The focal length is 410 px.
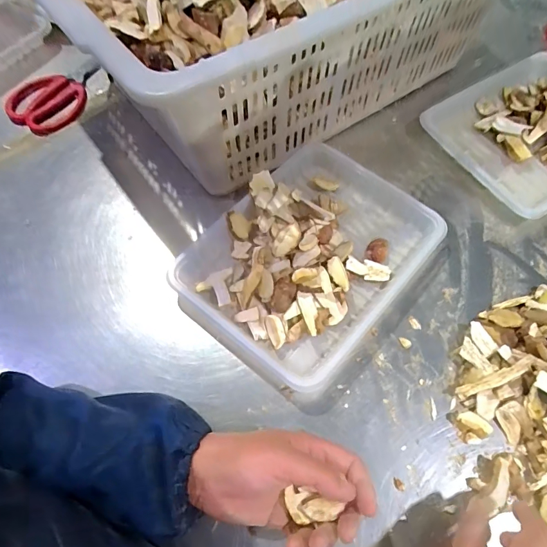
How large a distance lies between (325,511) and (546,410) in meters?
0.224

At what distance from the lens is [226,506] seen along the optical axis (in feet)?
0.990

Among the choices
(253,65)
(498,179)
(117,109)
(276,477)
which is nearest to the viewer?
(276,477)

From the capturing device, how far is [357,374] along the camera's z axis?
0.399 metres

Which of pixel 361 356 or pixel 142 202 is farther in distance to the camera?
pixel 142 202

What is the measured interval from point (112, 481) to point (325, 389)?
0.652 ft

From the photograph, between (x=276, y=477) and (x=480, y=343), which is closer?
(x=276, y=477)

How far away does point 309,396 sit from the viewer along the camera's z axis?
39.8cm

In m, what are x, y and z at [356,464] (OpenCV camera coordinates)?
(0.067, 0.154, 0.309)

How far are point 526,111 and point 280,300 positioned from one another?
44.0cm

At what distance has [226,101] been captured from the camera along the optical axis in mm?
390

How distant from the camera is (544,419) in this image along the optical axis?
342 millimetres

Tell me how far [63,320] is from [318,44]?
0.382 meters

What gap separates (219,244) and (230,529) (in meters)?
0.285

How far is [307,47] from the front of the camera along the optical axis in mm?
397

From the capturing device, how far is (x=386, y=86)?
1.767ft

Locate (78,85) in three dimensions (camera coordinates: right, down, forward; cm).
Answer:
(-26.9, -26.0, 62.3)

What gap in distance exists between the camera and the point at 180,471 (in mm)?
296

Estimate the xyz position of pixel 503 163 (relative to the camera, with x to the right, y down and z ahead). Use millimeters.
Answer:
(310, -147, 531)

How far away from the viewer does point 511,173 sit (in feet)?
1.706

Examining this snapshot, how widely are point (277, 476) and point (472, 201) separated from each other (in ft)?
1.323

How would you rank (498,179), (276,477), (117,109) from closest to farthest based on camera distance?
1. (276,477)
2. (498,179)
3. (117,109)

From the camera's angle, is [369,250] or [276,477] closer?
[276,477]
